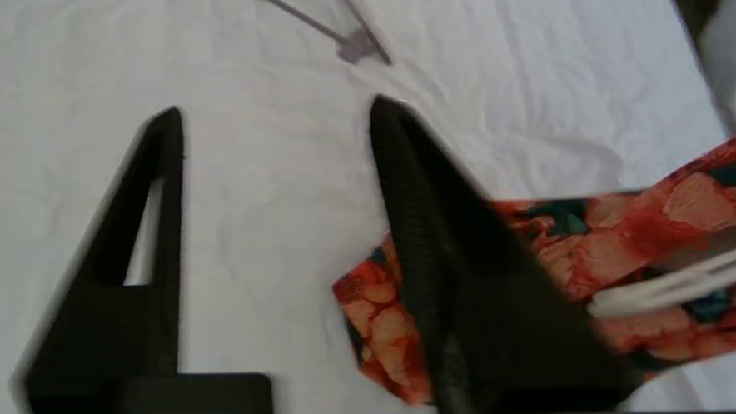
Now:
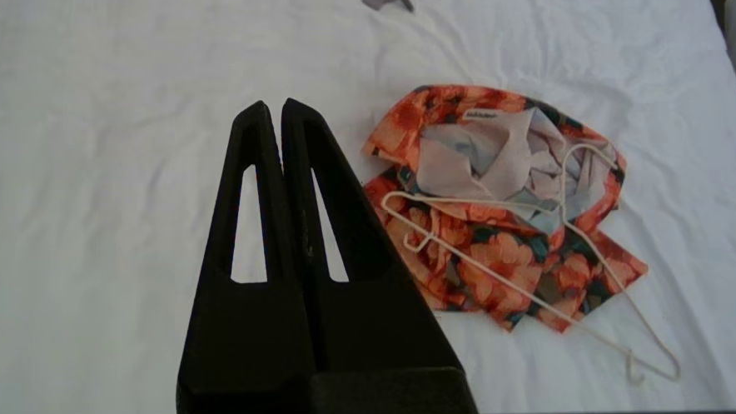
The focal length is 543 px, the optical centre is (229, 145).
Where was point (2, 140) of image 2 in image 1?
out of view
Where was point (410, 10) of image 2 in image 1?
[388, 64]
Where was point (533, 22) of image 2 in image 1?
[516, 75]
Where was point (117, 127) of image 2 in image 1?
[72, 204]
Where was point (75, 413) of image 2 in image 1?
out of view
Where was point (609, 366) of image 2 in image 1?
out of view
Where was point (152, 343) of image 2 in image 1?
out of view
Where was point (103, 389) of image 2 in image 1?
out of view
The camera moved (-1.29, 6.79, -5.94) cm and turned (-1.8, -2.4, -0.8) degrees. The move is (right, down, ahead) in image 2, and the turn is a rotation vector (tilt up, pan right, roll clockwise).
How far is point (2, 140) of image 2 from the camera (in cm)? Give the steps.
Same point in image 1: out of view, so can't triangulate
Depth: about 65.6 cm
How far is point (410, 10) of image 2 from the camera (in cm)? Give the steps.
Same point in image 1: (388, 64)
Lens distortion: small
With the camera's turn undone = (388, 64) rotated by (1.8, 2.4, 0.8) degrees = (415, 48)
Parallax in y = 48 - 10 = 38 px
Pixels from centre = 48 - 145 = -97 px
Depth = (focal length * move down - pixels from centre * move ahead) / parallax = (543 * 6.79 - (-97) * (-5.94)) / 38 = (3686.97 - 576.18) / 38 = 3110.79 / 38 = 81.9 cm
